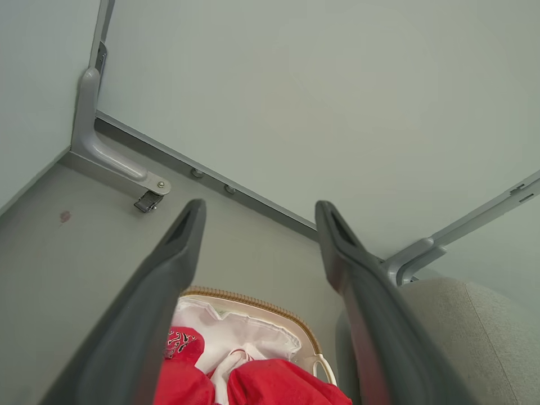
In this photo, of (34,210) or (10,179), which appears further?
(34,210)

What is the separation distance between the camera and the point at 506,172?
26.09 inches

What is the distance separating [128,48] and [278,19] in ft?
0.961

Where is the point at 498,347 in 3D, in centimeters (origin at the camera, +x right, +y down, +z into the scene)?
(37.6, 23.9, 46.3)

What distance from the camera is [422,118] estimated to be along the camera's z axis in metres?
0.580

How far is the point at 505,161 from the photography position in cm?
64.3

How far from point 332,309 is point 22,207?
0.749 m

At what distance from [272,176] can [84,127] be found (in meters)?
0.423

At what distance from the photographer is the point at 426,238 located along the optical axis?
836 millimetres

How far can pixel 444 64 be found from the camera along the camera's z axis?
0.505 m

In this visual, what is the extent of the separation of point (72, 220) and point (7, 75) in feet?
1.038

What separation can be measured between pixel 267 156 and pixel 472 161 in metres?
0.471

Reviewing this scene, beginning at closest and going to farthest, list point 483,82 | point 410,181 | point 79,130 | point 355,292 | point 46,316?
point 355,292 < point 46,316 < point 79,130 < point 483,82 < point 410,181

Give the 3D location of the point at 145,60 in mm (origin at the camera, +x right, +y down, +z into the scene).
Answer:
(-245, -282, 517)

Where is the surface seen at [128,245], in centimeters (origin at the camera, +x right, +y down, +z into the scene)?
(-28.7, 8.8, 54.4)

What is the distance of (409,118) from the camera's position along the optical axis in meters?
0.582

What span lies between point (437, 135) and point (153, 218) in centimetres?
65.3

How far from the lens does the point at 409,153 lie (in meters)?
0.639

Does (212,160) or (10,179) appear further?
(212,160)

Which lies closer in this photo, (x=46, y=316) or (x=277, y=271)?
(x=46, y=316)

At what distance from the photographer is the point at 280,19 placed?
0.463 meters

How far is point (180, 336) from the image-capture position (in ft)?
1.193

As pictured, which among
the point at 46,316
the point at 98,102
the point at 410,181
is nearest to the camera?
the point at 46,316
